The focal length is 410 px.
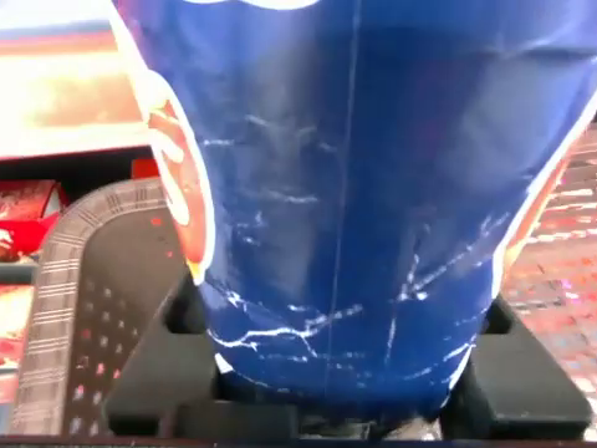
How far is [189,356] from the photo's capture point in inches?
3.03

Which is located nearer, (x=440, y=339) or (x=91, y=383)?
(x=440, y=339)

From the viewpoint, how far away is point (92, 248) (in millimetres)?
177

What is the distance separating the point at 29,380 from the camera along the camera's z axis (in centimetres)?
14.5

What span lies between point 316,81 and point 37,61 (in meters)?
0.154

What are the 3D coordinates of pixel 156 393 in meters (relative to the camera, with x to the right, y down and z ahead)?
(-0.025, 0.030, 0.071)

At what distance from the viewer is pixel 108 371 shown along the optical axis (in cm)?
16.9

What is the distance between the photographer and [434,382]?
0.231 ft

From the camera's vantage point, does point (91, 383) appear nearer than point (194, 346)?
No

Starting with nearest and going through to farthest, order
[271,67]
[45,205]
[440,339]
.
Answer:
[271,67]
[440,339]
[45,205]

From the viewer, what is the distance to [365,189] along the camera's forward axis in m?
0.046

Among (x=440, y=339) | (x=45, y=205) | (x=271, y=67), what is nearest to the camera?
(x=271, y=67)

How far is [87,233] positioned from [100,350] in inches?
1.98

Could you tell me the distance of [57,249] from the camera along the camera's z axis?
0.566ft

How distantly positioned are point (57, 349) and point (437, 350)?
5.70 inches

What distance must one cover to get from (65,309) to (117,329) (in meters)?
0.027

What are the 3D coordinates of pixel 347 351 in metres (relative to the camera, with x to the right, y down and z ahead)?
(0.008, 0.020, 0.063)

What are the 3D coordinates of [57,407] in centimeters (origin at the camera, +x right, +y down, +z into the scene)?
(-8.4, 6.4, 14.1)

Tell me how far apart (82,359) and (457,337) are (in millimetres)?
146

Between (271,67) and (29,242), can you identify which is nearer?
(271,67)

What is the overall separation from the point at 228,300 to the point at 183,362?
2.3 cm

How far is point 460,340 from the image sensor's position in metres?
0.065

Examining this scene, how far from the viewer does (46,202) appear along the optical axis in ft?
1.550
